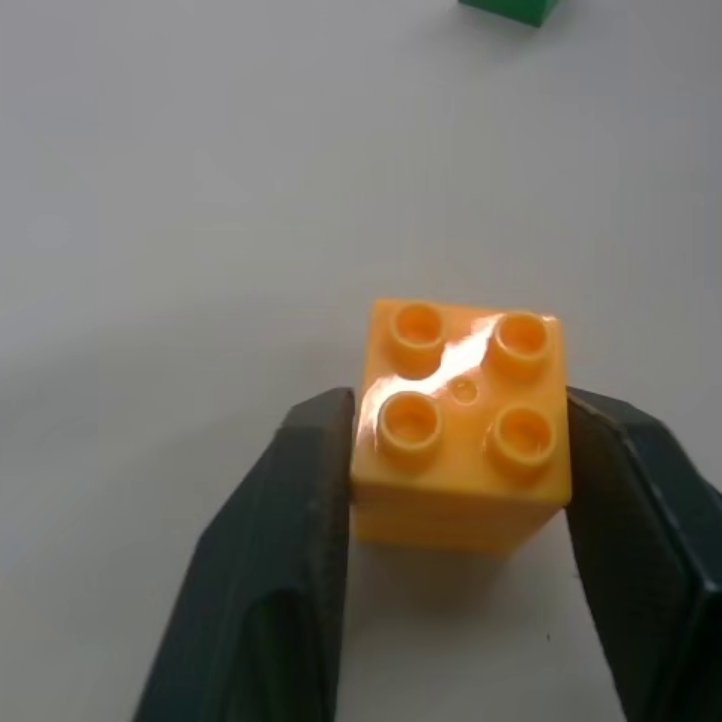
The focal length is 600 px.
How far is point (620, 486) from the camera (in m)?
0.073
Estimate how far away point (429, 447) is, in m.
0.081
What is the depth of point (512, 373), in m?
0.090
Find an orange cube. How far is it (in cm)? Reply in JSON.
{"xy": [464, 430], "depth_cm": 8.6}
